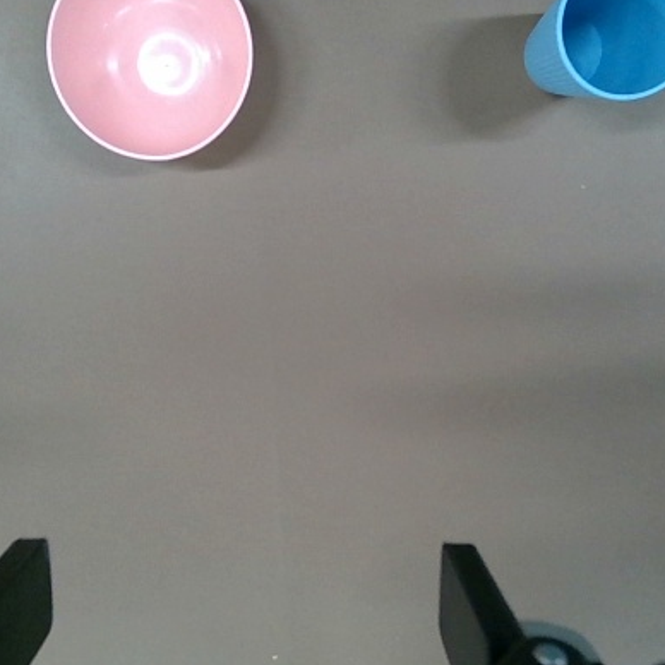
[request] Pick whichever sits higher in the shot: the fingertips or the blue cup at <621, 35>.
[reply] The blue cup at <621, 35>.
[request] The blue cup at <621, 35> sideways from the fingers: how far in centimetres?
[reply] 23.3 cm right.
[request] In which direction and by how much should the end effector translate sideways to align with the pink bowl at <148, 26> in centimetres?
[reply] 9.0 cm left.
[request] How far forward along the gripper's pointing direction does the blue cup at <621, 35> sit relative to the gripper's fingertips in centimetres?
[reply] ~30.5 cm.
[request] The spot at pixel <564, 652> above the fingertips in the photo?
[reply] No.
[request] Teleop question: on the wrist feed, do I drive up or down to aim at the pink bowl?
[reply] Up.
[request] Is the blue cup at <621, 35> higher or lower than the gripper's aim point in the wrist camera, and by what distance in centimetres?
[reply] 21.6 cm up.
